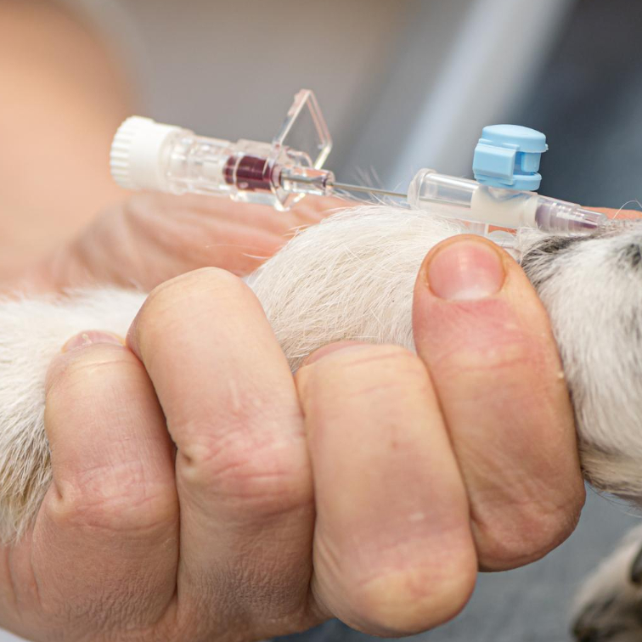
Report the depth value at the spot at (601, 285). Roughly is fine. Answer: 0.15 meters
what's the gap in depth from the iv catheter @ (309, 177) to the spot at (101, 259)
Roughly is fine. Answer: 0.05 meters
How far is the spot at (639, 379) from me, looking through this camera? Roughly is fine. Answer: 0.15 meters
From this vantage point, how far off is the spot at (461, 454)? Roughly is fine. Answer: 0.16 meters
Give me the direct distance from the iv catheter @ (309, 177) to the spot at (461, 454). Roughly is fine. Answer: 0.05 meters
Roughly how far is the spot at (601, 285) from the spot at (639, 379) in the actual scene? Roughly is fine. Answer: 0.01 meters
